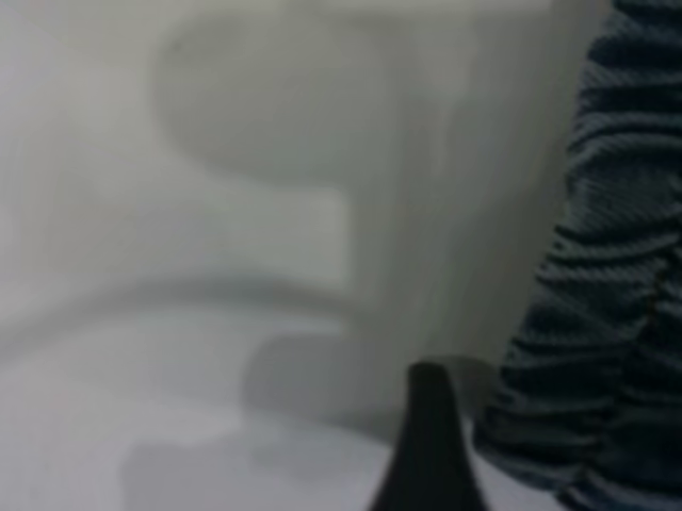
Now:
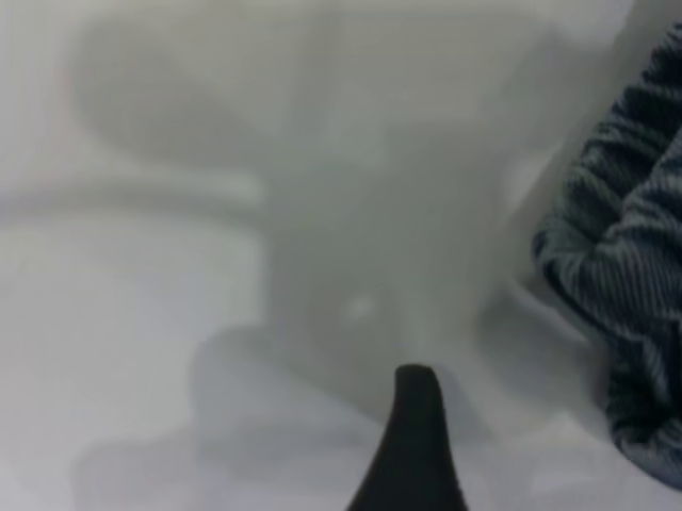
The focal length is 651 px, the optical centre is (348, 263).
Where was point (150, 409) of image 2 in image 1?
out of view
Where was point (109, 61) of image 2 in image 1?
out of view
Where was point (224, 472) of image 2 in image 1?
out of view
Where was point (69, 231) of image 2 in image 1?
out of view
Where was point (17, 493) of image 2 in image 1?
out of view
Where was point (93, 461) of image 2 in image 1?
out of view
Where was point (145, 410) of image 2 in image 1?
out of view
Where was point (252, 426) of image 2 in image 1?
out of view
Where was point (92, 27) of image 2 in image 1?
out of view
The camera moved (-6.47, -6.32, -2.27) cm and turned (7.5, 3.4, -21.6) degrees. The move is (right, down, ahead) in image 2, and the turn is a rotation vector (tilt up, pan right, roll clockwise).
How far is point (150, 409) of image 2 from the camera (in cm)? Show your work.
In image 1: out of view, so can't triangulate
Depth ≈ 12.0 cm
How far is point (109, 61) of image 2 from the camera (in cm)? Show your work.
In image 1: out of view, so can't triangulate
Depth ≈ 11.7 cm
